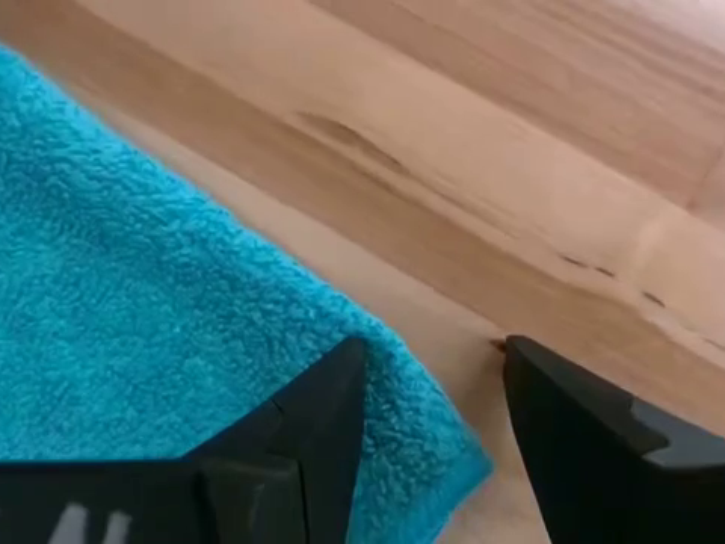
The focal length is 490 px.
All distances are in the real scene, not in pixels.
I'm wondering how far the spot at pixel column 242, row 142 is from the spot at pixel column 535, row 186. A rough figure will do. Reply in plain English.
It comes to 0.07 m.
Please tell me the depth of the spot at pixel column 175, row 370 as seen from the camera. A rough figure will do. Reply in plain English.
Around 0.12 m.
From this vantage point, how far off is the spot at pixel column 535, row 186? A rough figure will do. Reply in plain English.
Approximately 0.11 m.
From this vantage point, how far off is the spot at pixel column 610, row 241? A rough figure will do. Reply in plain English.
0.11 m.
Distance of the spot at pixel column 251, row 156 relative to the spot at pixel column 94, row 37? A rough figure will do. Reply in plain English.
0.05 m or so.
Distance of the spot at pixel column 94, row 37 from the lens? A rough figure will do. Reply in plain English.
The camera is 0.12 m from the spot at pixel column 94, row 37.
